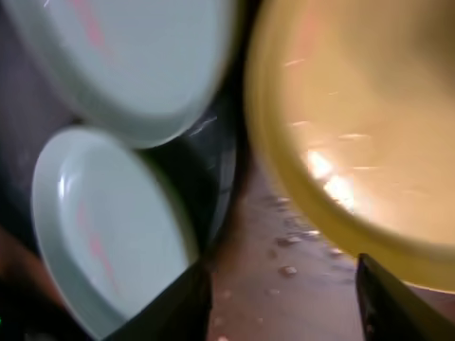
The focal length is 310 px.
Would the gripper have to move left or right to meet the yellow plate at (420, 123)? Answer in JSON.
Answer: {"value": "right"}
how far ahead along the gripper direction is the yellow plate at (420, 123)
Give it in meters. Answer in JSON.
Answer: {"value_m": 0.071}
